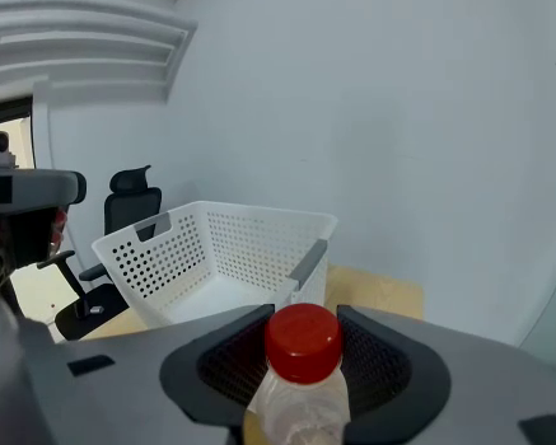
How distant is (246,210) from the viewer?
40.1cm

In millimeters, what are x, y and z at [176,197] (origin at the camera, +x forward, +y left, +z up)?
(1831, 1007, 232)

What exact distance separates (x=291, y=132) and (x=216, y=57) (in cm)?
79.2

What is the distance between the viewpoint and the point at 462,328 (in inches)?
25.20

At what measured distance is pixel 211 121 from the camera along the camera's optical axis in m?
1.189

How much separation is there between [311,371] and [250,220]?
339 millimetres

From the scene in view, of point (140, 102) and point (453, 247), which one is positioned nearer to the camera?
point (453, 247)

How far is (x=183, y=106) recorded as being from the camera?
1.341 meters

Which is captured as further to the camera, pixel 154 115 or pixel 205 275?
pixel 154 115

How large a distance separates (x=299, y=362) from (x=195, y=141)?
62.63 inches

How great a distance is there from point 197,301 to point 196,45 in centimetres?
165.1

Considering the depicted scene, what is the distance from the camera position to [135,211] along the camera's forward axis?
1171 millimetres

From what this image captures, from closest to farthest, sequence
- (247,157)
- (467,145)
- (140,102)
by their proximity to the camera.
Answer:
(467,145) → (247,157) → (140,102)

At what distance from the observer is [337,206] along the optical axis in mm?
849

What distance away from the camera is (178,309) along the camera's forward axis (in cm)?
44.6

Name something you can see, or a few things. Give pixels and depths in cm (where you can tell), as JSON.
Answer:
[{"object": "basket", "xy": [222, 251], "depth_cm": 48.9}, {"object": "red cap", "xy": [303, 341]}, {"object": "small clear bottle", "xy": [303, 425]}]

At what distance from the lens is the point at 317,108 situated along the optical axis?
75.2 cm

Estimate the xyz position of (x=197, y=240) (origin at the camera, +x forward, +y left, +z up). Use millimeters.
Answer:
(492, 206, -48)
